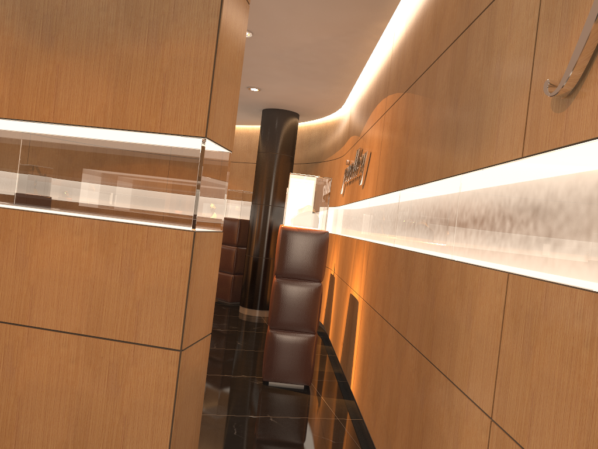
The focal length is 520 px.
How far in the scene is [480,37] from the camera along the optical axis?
7.79ft

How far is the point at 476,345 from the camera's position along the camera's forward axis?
2.01m

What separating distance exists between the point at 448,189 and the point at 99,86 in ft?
5.62

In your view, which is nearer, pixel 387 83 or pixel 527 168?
pixel 527 168

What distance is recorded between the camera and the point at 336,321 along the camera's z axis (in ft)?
20.4

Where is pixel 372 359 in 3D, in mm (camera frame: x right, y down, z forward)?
(554, 1017, 3914)

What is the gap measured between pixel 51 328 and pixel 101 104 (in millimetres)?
1023

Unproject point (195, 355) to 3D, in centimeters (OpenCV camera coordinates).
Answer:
(-48, 61, 241)

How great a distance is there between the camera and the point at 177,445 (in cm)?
231

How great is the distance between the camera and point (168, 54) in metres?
2.25

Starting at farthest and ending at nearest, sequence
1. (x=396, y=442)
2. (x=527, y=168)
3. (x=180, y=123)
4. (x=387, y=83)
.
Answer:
1. (x=387, y=83)
2. (x=396, y=442)
3. (x=180, y=123)
4. (x=527, y=168)

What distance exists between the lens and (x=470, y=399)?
2.01 m

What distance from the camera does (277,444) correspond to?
3.59 m

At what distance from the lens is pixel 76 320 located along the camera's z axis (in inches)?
90.2

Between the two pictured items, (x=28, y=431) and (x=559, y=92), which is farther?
(x=28, y=431)

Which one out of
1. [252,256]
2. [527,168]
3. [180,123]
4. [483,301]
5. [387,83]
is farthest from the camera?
[252,256]

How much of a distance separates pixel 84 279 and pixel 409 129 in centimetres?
233

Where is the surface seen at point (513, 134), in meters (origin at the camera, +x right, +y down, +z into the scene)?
(0.79, -0.33, 1.90)

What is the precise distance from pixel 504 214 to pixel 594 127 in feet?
1.83

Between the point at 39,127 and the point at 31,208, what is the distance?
366 mm

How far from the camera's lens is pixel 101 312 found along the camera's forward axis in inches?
89.6

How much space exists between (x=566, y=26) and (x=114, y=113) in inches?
70.2
